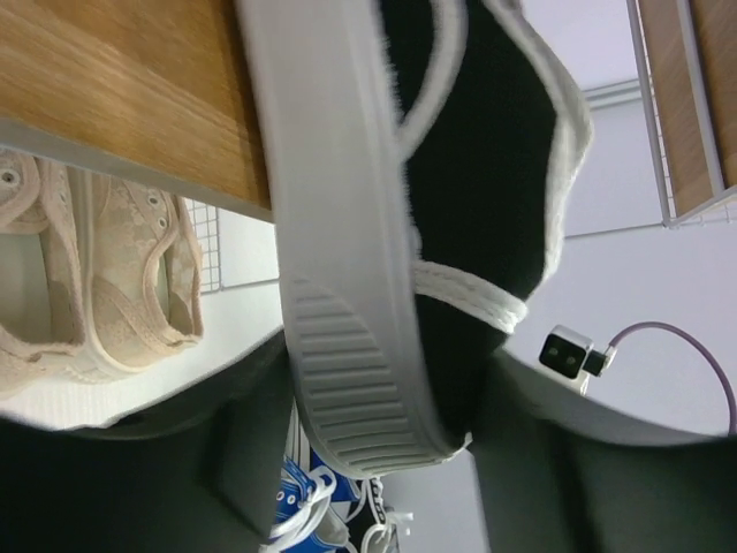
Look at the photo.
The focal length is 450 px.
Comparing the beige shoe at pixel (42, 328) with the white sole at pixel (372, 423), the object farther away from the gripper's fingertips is the beige shoe.
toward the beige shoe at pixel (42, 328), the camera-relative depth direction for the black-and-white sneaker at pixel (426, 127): farther
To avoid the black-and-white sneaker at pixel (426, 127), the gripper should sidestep left.
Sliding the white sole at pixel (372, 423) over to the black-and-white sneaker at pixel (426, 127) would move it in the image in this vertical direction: up.
